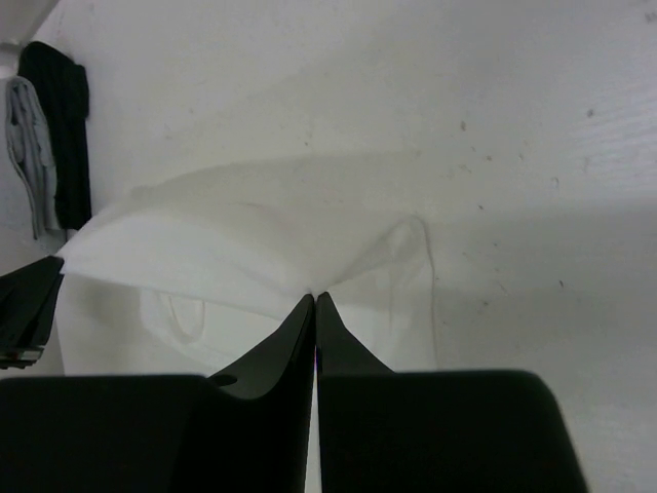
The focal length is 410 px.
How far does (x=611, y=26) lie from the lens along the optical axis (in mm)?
153

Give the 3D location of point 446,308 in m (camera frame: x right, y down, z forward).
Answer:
(0.060, 0.031, 0.211)

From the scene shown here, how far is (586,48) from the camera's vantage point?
0.16 metres

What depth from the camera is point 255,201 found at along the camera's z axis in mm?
295

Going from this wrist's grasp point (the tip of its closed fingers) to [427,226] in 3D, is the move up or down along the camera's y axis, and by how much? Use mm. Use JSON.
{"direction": "up", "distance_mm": 32}

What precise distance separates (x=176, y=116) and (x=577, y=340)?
337 mm

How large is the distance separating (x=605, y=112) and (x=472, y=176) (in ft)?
0.19

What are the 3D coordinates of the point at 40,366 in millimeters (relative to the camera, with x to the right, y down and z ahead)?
(-495, 198, 681)

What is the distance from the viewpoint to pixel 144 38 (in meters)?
0.37

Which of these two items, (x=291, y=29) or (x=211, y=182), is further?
(x=211, y=182)

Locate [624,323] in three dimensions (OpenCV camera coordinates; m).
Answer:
(0.119, 0.030, 0.162)

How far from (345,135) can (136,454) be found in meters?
0.23

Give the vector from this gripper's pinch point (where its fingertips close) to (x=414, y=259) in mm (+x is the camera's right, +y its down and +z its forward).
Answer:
(50, -14, 70)

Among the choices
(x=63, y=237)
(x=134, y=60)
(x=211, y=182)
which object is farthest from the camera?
(x=63, y=237)

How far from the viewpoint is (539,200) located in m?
0.18

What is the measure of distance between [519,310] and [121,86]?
0.42 meters

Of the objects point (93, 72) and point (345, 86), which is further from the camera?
point (93, 72)

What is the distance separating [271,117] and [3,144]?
0.37 metres

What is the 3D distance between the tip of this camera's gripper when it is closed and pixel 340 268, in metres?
0.10

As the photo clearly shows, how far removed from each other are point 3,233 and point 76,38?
377 mm

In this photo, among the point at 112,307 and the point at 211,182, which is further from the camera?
the point at 112,307

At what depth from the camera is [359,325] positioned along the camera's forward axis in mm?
249

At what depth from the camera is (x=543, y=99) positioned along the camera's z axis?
170 millimetres

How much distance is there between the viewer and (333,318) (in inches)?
4.57

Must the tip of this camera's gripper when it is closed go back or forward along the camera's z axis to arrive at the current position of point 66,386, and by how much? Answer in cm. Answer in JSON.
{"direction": "back", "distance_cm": 11.5}

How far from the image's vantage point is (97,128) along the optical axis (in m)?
0.46

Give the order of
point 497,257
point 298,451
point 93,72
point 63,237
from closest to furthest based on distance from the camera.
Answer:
point 298,451 < point 497,257 < point 93,72 < point 63,237
